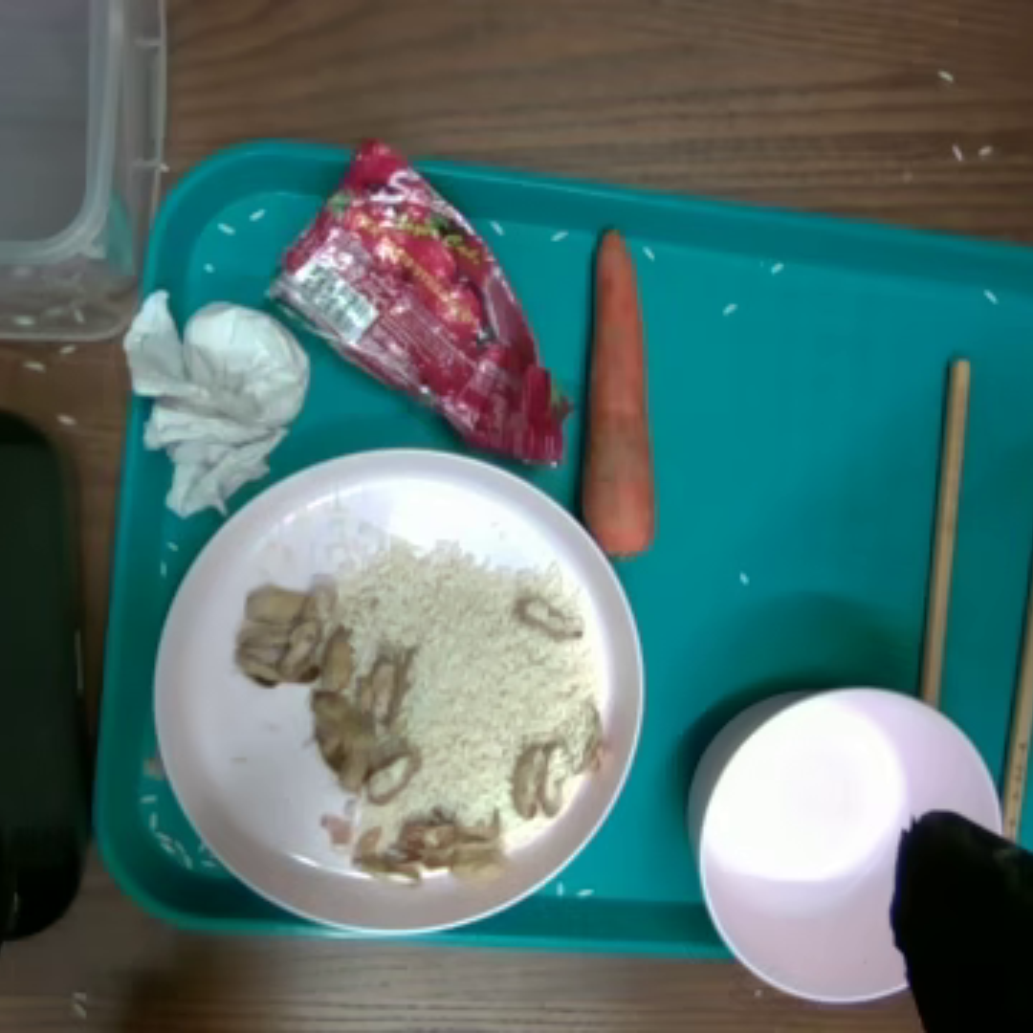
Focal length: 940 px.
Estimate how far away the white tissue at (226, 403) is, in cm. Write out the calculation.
Actual size ≈ 6.6 cm
Endpoints: (205, 308), (244, 484)
Size in the image = √((244 − 205)² + (484 − 308)²) = 180 px
Depth = focal length × actual size / size in the image = 940 × 6.6 / 180 = 34.5 cm
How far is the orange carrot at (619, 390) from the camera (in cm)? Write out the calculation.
Actual size ≈ 12.7 cm
Endpoints: (619, 236), (619, 555)
Size in the image = 555 − 236 = 319 px
Depth = focal length × actual size / size in the image = 940 × 12.7 / 319 = 37.4 cm
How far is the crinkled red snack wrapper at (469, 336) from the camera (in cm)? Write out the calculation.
Actual size ≈ 11.8 cm
Endpoints: (321, 213), (564, 415)
Size in the image = √((564 − 321)² + (415 − 213)²) = 316 px
Depth = focal length × actual size / size in the image = 940 × 11.8 / 316 = 35.1 cm
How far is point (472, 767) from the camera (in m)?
0.37
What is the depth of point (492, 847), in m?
0.37
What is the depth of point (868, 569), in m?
0.39
